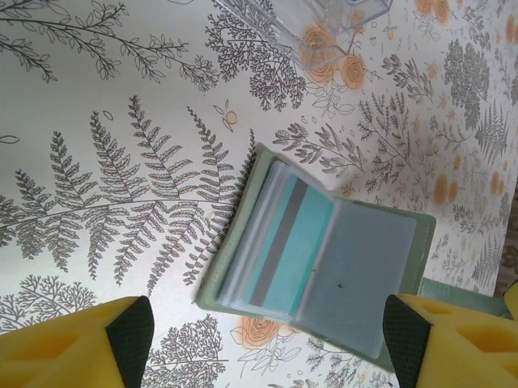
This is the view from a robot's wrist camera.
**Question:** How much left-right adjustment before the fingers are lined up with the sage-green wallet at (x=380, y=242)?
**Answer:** Right 8.0 centimetres.

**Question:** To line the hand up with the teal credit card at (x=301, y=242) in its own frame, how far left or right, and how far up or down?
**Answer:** Right 2.5 centimetres, down 5.4 centimetres.

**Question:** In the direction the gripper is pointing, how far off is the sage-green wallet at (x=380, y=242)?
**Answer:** About 11.1 centimetres.

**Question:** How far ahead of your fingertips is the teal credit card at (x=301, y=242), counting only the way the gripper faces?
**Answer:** About 11.4 centimetres.

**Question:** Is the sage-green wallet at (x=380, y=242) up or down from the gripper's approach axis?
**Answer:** Down.

